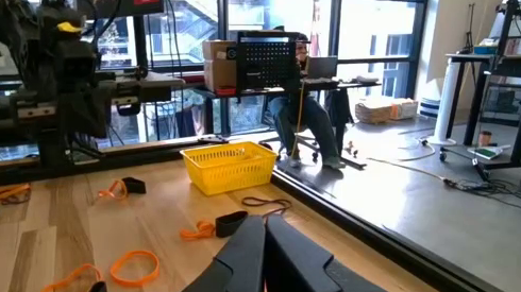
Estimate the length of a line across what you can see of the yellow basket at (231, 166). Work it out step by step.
True size ≈ 15.3 cm
Edge pixels: (189, 174), (274, 160)
Size in pixels = √((274 − 189)² + (174 − 160)²) = 86 px
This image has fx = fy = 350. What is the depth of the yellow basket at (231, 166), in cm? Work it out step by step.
Depth = focal length × true size / size in pixels = 350 × 15.3 / 86 = 62.3 cm
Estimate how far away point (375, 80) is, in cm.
331.1
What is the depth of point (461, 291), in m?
0.336
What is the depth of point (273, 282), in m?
0.087
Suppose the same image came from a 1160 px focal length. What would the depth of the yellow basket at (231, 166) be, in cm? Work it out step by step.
Depth = focal length × true size / size in pixels = 1160 × 15.3 / 86 = 206.4 cm
